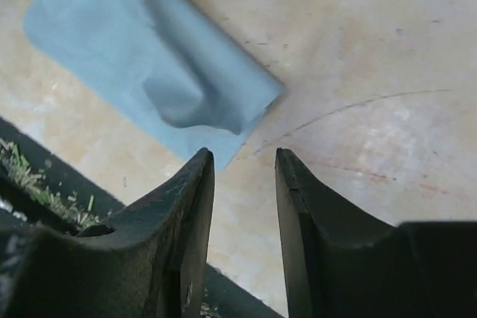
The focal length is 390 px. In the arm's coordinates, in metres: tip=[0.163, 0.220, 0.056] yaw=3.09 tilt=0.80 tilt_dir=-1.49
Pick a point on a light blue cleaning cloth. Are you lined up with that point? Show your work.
Light blue cleaning cloth: pixel (103, 15)
Going straight down, the gripper lands at: (260, 134)
Offset right in the image ≈ -0.083 m
Offset up in the image ≈ 0.061 m
Image right, in the arm's axes = (cos(yaw), sin(yaw)) = (cos(3.09), sin(3.09)) = (-0.999, 0.052)
Image up, in the arm's axes = (-sin(yaw), cos(yaw)) = (-0.052, -0.999)
Move = offset right · image right + offset up · image up = -0.083 · (-0.999, 0.052) + 0.061 · (-0.052, -0.999) = (0.080, -0.065) m
New position = tip + move = (0.163, 0.220) + (0.080, -0.065) = (0.243, 0.155) m
Distance to move = √(0.080² + (-0.065)²) = 0.103 m
Lined up (within 0.02 m)? 0.103 ≥ 0.02, so no
